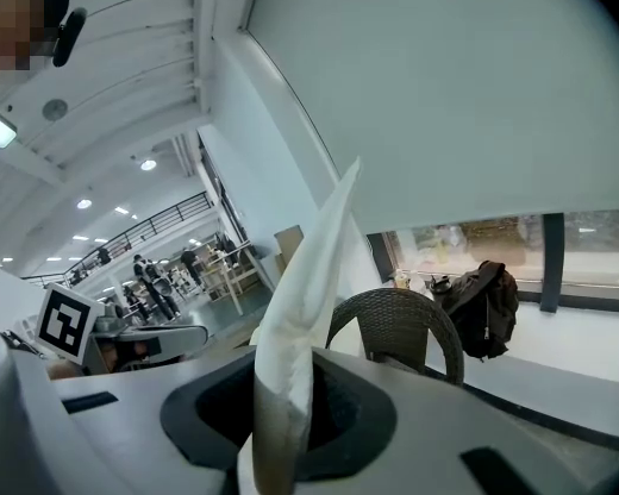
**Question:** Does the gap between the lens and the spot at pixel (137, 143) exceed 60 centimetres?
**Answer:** Yes

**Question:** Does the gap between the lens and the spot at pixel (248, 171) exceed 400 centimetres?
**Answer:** No

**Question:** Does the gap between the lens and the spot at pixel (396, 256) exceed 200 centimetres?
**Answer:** No

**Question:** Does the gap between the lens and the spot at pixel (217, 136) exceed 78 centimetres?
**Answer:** Yes

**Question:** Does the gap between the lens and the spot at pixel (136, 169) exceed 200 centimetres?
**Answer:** Yes

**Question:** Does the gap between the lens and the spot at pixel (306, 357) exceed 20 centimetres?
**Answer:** No

